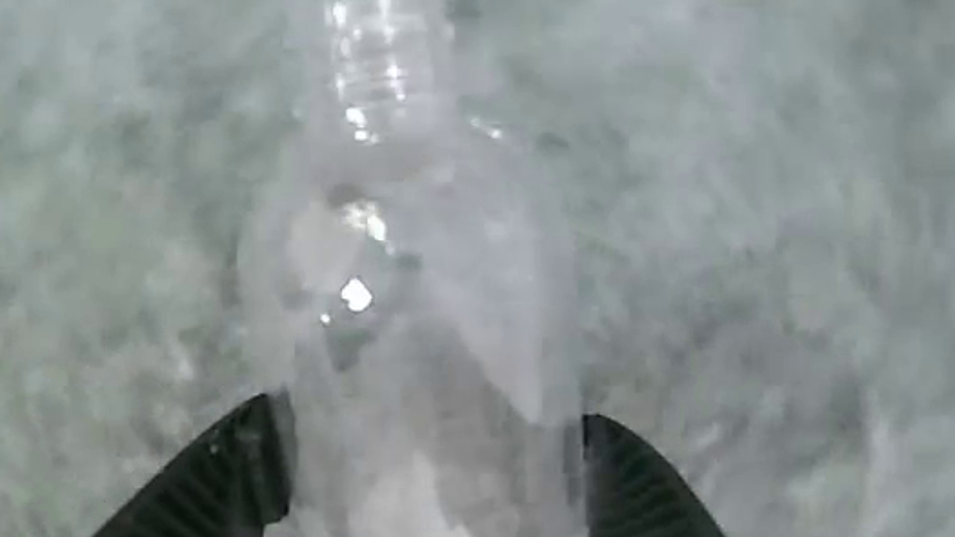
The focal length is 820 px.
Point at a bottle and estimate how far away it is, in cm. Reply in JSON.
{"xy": [406, 279], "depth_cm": 12.2}
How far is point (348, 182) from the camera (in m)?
0.118
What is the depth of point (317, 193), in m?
0.120
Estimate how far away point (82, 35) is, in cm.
11.4
